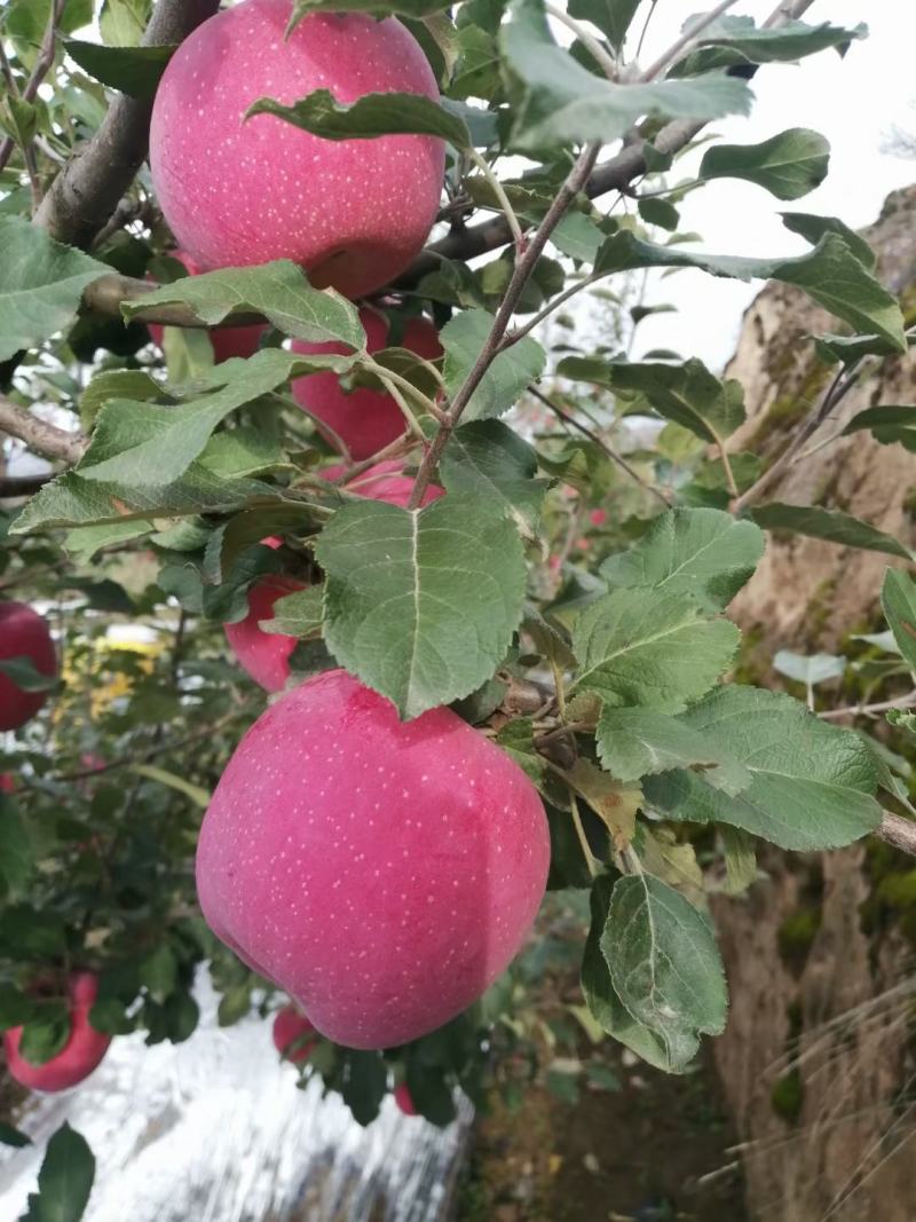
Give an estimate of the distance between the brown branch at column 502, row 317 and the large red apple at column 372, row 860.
approximately 13.5 cm

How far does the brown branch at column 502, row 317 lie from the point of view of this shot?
approximately 26.3 cm

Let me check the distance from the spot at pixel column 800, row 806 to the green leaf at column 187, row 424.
approximately 18.2 cm

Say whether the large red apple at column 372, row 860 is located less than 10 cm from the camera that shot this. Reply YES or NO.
NO

